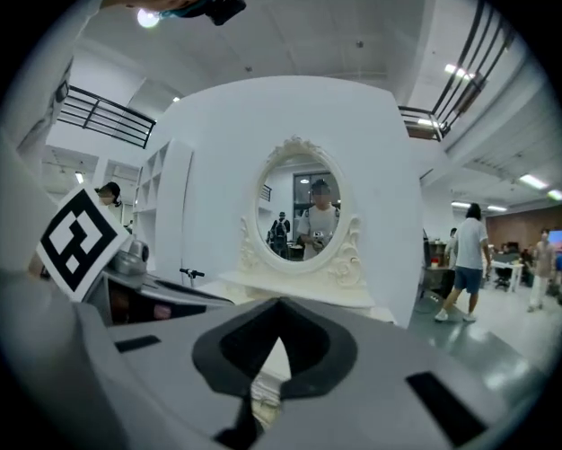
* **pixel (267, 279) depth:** 66.8 cm.
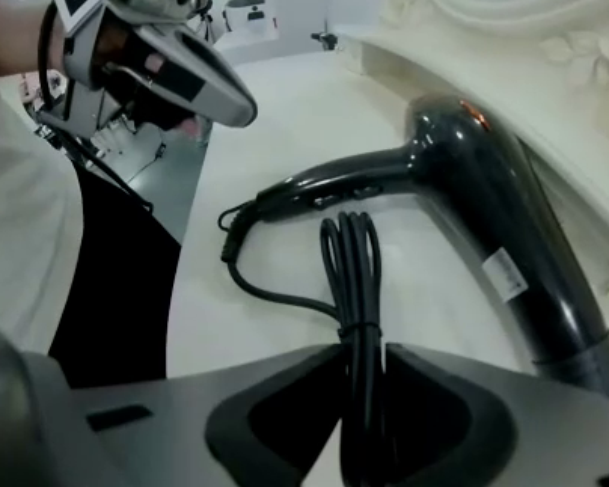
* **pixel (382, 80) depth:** 37.8 cm.
